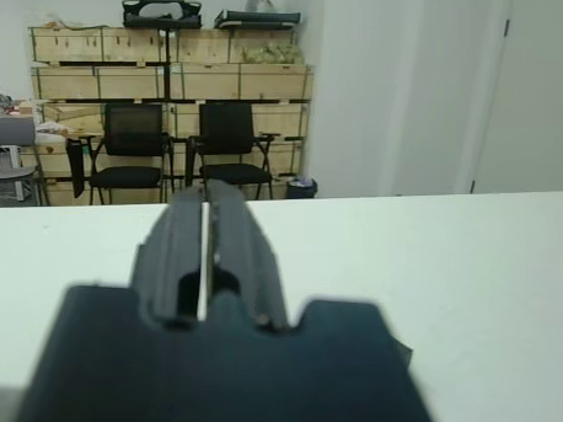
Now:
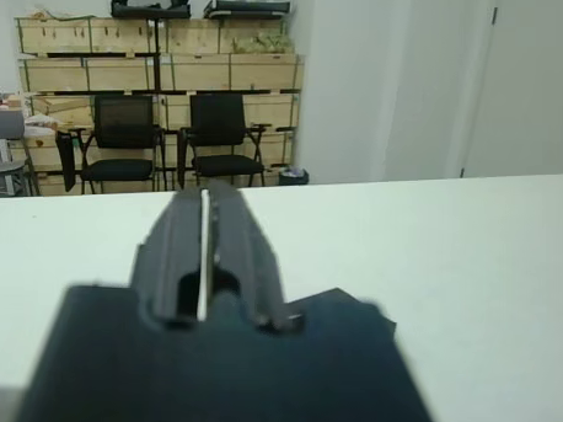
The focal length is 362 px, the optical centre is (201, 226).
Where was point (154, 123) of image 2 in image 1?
[163, 131]
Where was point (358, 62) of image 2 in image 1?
[368, 72]
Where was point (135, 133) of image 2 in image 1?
[144, 141]
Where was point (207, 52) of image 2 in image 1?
[217, 61]
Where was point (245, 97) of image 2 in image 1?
[254, 107]
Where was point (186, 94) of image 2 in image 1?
[195, 102]
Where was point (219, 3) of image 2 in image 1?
[230, 13]
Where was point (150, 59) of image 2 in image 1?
[161, 68]
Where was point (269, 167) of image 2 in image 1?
[277, 177]
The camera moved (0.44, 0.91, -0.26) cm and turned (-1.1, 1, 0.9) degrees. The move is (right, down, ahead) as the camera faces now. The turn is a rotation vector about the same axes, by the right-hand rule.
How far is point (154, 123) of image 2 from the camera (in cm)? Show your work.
In image 1: (163, 131)
Lens distortion: small
Corrected for the turn = (163, 131) rotated by (1.1, -1, -0.9) degrees = (155, 124)
Shift in x = 155 − 154 = 1 px, too small to triangulate
Estimated depth ≈ 278.0 cm
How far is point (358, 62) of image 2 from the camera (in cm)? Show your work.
In image 1: (368, 72)
Lens distortion: small
Corrected for the turn = (368, 72) rotated by (1.1, -1, -0.9) degrees = (359, 62)
Shift in x = 359 − 358 = 1 px, too small to triangulate
Estimated depth ≈ 242.9 cm
